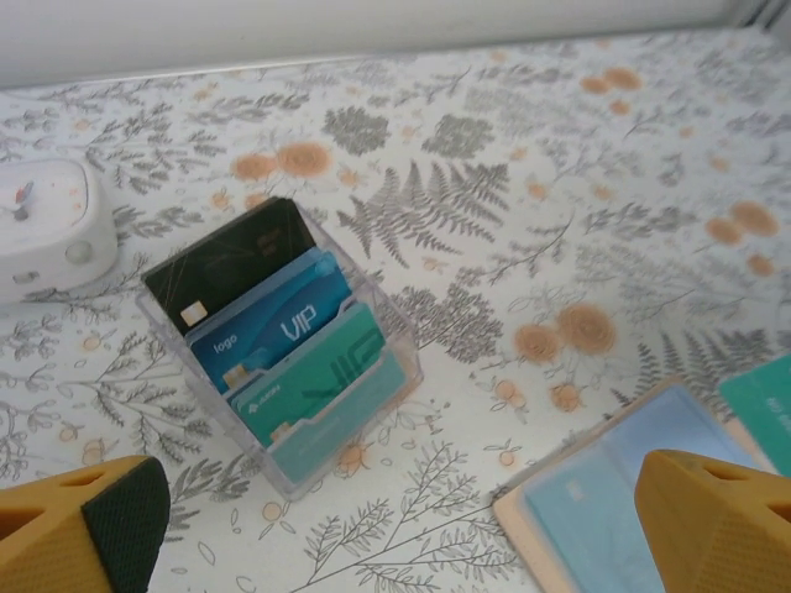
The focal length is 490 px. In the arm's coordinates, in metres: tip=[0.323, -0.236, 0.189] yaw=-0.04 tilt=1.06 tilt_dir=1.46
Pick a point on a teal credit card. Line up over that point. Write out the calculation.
Teal credit card: pixel (330, 361)
Spot straight below the gripper: (354, 575)
Offset right in the image ≈ -0.019 m
Offset up in the image ≈ 0.095 m
Image right, in the arm's axes = (cos(yaw), sin(yaw)) = (cos(-0.04), sin(-0.04)) = (0.999, -0.040)
Image up, in the arm's axes = (-sin(yaw), cos(yaw)) = (0.040, 0.999)
Move = offset right × image right + offset up × image up = -0.019 × (0.999, -0.040) + 0.095 × (0.040, 0.999) = (-0.015, 0.096) m
New position = tip + move = (0.323, -0.236) + (-0.015, 0.096) = (0.308, -0.140) m
Length of the move = √((-0.015)² + 0.096²) = 0.097 m
Lined up before moving (within 0.02 m)? 0.097 ≥ 0.02, so no
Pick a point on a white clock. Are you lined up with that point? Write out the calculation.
White clock: pixel (58, 240)
Spot straight below the gripper: (354, 575)
Offset right in the image ≈ -0.176 m
Offset up in the image ≈ 0.157 m
Image right, in the arm's axes = (cos(yaw), sin(yaw)) = (cos(-0.04), sin(-0.04)) = (0.999, -0.040)
Image up, in the arm's axes = (-sin(yaw), cos(yaw)) = (0.040, 0.999)
Move = offset right × image right + offset up × image up = -0.176 × (0.999, -0.040) + 0.157 × (0.040, 0.999) = (-0.170, 0.164) m
New position = tip + move = (0.323, -0.236) + (-0.170, 0.164) = (0.153, -0.072) m
Length of the move = √((-0.170)² + 0.164²) = 0.236 m
Lined up (within 0.02 m)? 0.236 ≥ 0.02, so no
